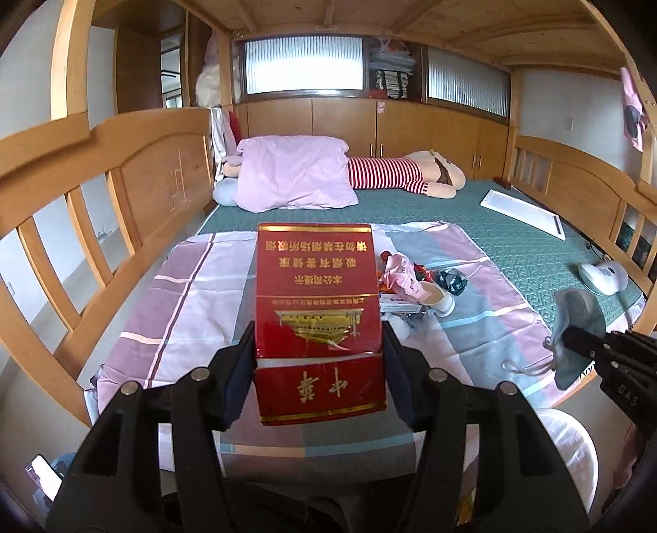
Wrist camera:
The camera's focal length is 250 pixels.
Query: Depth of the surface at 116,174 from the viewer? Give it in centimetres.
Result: Roughly 43.0 centimetres.
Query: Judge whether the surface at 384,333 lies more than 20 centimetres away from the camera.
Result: No.
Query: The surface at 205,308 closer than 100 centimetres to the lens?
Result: Yes.
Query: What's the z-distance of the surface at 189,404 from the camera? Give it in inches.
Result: 2.3 inches.
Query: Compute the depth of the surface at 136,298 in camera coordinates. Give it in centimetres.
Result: Estimated at 50.5 centimetres.
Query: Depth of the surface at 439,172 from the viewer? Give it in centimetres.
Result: Roughly 111.9 centimetres from the viewpoint.
